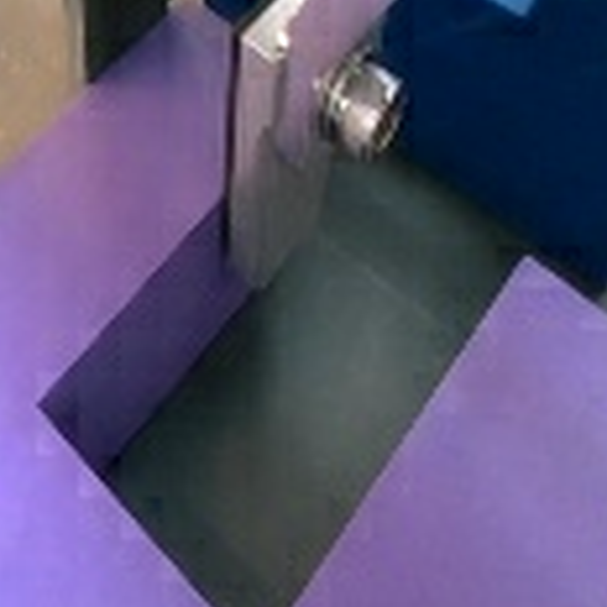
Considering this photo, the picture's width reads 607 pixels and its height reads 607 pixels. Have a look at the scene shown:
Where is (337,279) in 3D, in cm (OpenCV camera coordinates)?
(0.6, -0.3, 16.5)

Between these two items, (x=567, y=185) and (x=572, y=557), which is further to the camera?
(x=567, y=185)

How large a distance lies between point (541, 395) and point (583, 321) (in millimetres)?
14

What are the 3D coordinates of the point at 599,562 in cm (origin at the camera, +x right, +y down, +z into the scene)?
(4.0, 2.7, 12.0)

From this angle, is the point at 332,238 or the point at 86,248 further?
the point at 332,238

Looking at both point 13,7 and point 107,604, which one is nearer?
point 107,604

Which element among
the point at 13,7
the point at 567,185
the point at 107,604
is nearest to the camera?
the point at 107,604

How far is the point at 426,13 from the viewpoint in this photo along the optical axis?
16.2 centimetres

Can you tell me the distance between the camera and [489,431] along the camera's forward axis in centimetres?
12.7

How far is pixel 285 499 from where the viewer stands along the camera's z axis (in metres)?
0.142

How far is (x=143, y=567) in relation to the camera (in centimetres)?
11.0

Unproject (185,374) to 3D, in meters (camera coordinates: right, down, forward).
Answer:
(-0.022, 0.010, 0.151)

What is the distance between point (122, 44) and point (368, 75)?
5.5 centimetres

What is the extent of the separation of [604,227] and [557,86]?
2.3 centimetres

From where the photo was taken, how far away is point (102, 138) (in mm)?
145

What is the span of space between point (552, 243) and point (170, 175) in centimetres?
7.8

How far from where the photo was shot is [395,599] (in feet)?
0.372

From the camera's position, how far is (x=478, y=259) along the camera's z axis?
17.3 centimetres

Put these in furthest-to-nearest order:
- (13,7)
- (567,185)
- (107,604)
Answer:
(13,7), (567,185), (107,604)

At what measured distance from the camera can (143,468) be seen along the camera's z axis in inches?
5.55

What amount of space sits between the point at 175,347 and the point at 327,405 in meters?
0.029

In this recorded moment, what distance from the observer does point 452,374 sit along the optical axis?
0.131 metres

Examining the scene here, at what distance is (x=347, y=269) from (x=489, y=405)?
4.6 cm
